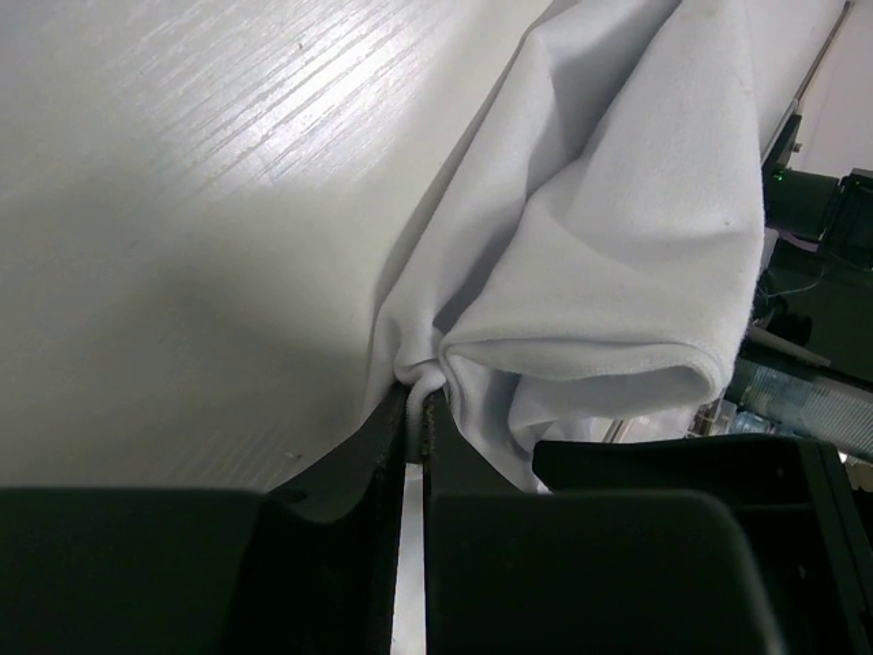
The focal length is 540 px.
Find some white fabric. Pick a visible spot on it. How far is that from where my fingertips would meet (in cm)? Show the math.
Where the fingertips would meet: pixel (414, 392), depth: about 14.9 cm
White fabric: pixel (574, 287), depth: about 13.7 cm
Ahead = object depth - fingertip depth = 13.7 - 14.9 = -1.2 cm
Right of the fingertips: about 4.1 cm
Down from the fingertips: about -2.8 cm
Distance = sqrt(ahead^2 + right^2 + down^2) = sqrt((-1.2)^2 + 4.1^2 + (-2.8)^2) = 5.1 cm
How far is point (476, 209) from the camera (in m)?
0.141
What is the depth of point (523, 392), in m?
0.163
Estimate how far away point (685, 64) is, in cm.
15.5
